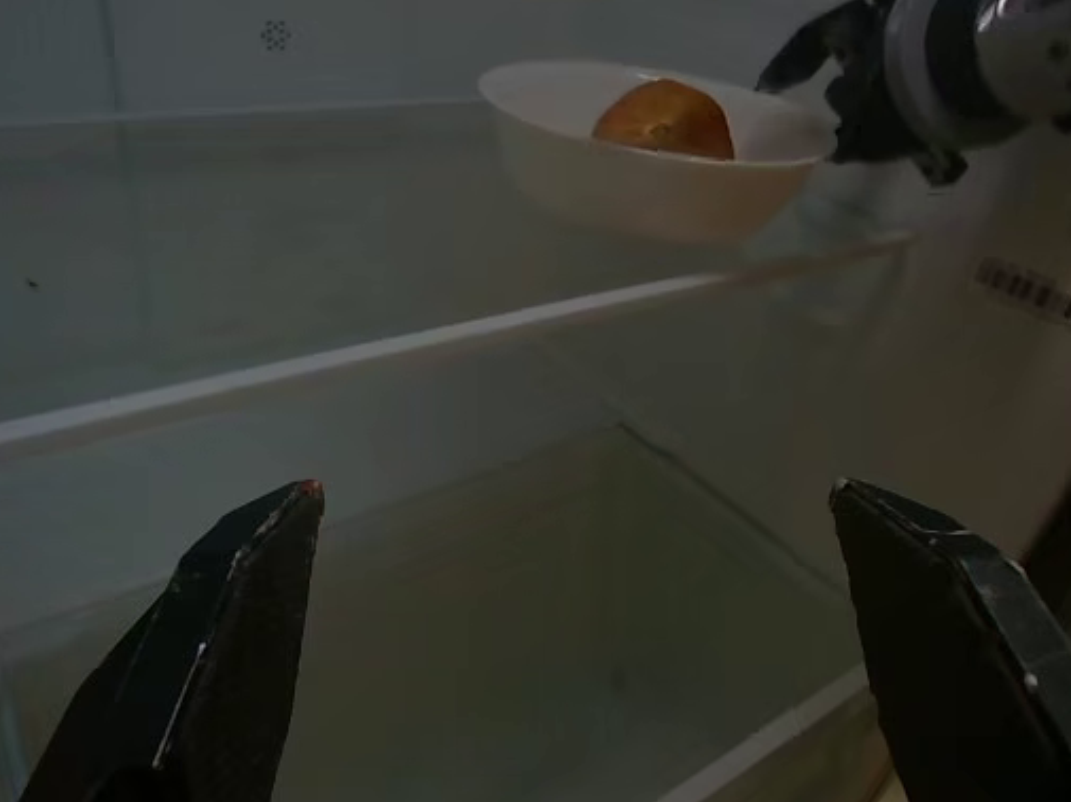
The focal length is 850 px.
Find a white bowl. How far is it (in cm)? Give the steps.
Position in the image: (664, 196)
Endpoints: (497, 125), (804, 180)
Size in the image = √((804 - 497)² + (180 - 125)²) = 312 px
True size ≈ 13.1 cm
Distance from the camera = focal length · true size / size in the image = 850 · 13.1 / 312 = 35.7 cm
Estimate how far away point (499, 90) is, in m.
0.400
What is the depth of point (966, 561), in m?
0.081
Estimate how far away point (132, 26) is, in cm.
40.5
